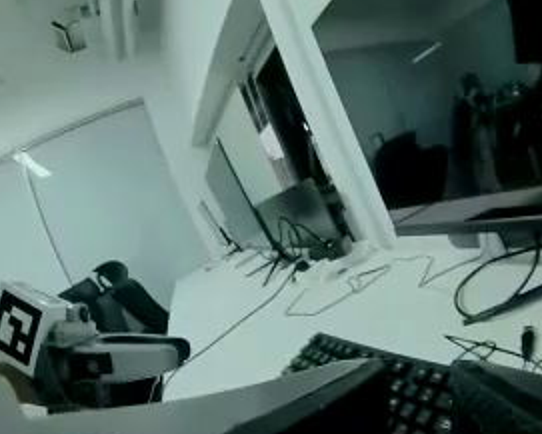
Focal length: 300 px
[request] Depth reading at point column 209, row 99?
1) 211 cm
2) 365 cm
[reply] 1)
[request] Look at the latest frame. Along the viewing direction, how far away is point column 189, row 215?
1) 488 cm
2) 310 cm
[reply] 2)
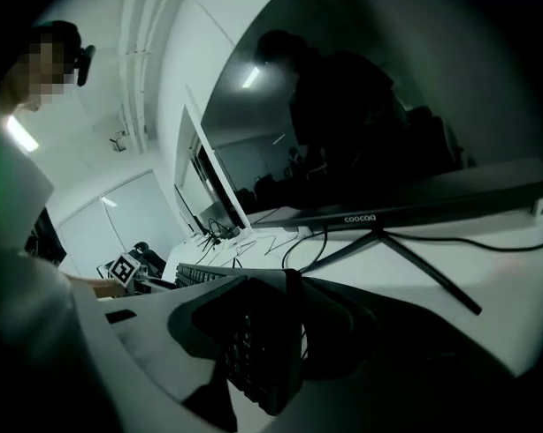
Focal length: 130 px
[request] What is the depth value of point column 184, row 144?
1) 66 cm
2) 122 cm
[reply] 2)
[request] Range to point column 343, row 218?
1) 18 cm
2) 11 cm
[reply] 1)
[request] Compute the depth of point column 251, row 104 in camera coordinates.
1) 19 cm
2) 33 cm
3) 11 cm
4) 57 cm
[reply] 1)
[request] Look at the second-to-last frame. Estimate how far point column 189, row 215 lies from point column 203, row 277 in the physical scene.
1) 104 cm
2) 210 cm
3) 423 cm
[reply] 1)
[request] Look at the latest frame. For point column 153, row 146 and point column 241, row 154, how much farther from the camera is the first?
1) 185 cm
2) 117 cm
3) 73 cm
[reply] 1)
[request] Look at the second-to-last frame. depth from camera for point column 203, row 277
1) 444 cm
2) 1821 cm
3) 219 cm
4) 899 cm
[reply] 3)
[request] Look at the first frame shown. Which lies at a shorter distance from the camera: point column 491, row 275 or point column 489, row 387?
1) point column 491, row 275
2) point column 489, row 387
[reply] 2)
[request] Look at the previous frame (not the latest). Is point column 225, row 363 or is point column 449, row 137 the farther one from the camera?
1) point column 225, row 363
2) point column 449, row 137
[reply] 1)
